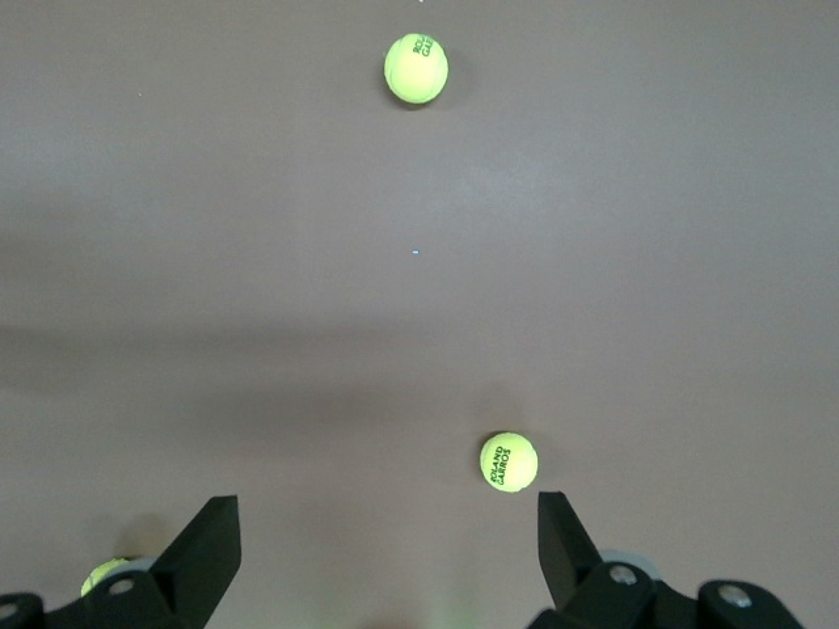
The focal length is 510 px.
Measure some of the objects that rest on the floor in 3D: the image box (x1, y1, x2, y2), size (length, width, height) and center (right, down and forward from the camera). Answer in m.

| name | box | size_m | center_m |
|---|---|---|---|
| yellow tennis ball | [384, 34, 448, 104] | [0.065, 0.064, 0.060] | [-0.003, -0.261, 0.550] |

